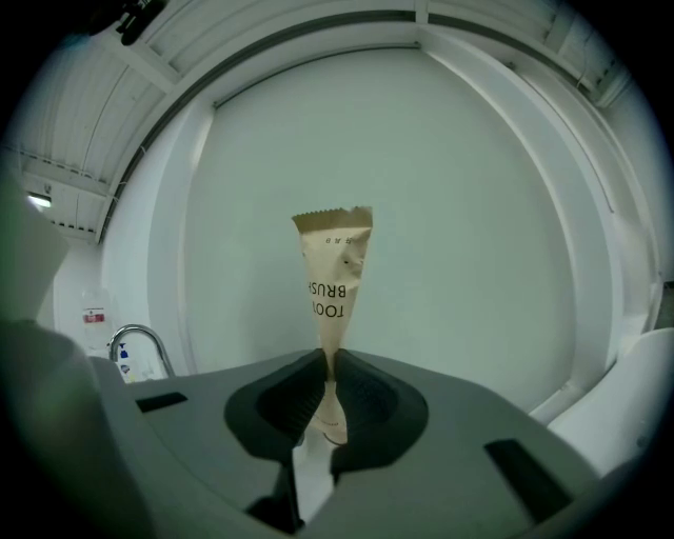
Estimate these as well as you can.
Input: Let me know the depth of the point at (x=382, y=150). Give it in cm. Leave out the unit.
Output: 40.7
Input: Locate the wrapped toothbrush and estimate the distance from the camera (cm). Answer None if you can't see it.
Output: (x=334, y=283), 9.9 cm
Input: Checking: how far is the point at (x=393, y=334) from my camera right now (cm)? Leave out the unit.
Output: 35.6
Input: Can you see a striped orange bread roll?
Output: no
